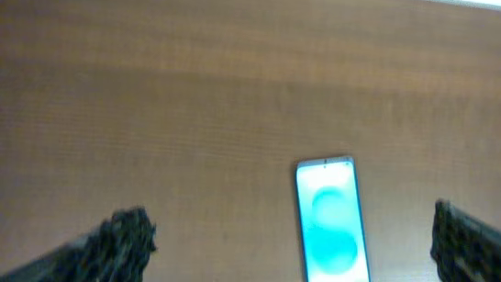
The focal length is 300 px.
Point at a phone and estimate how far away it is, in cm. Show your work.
Location: (333, 237)
Edges: (301, 225), (360, 218)
Size in pixels = sqrt((360 - 301)**2 + (225 - 218)**2) = 59 px
Physical size ~ 7.3 cm
Depth = focal length * physical size / size in pixels = 300 * 7.3 / 59 = 37.1 cm
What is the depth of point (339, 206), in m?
0.36
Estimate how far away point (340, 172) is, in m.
0.36
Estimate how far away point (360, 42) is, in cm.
39.9
